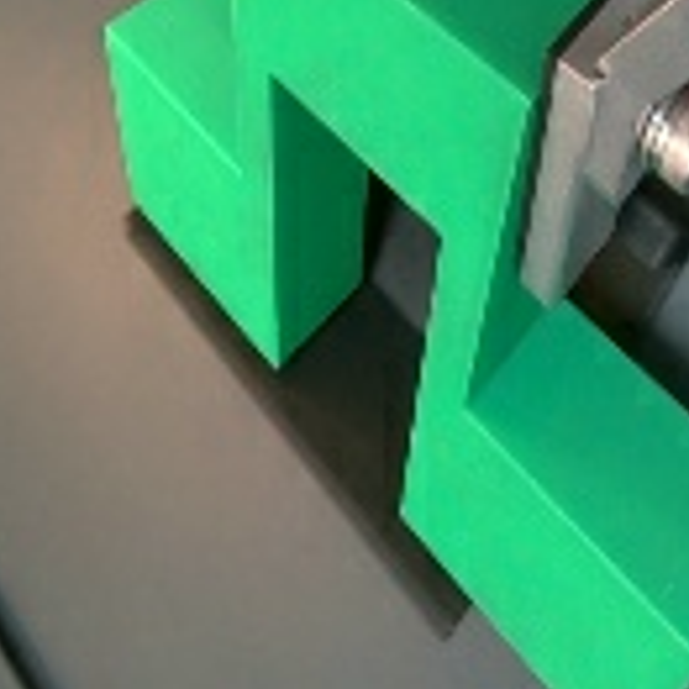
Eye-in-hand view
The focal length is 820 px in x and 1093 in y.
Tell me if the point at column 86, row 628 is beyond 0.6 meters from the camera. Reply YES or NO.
NO.

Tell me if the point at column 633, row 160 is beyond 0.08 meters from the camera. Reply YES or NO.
YES.

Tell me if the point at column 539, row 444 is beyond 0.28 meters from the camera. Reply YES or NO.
NO.

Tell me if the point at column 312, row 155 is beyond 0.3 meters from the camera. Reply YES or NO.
NO.

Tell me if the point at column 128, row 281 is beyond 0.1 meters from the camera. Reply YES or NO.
YES.

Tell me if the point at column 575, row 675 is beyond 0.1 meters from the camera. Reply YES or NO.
YES.

